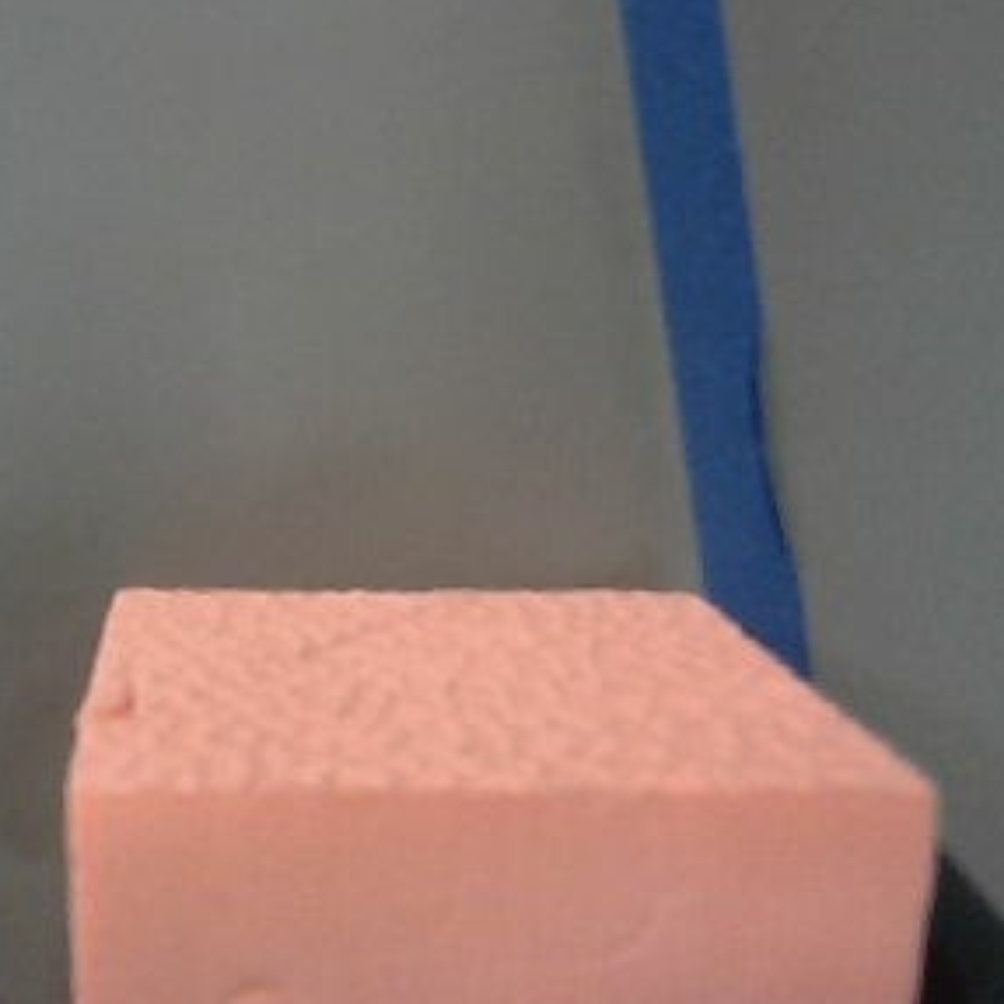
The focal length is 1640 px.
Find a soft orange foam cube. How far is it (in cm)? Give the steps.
Pixel: (498, 911)
Edge pixels: (75, 951), (918, 951)
Span in pixels = 918 - 75 = 843 px
True span ≈ 5.6 cm
Distance = focal length · true span / span in pixels = 1640 · 5.6 / 843 = 10.9 cm
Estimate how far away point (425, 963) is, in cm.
10.8
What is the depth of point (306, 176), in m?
0.162
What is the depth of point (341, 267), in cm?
16.4
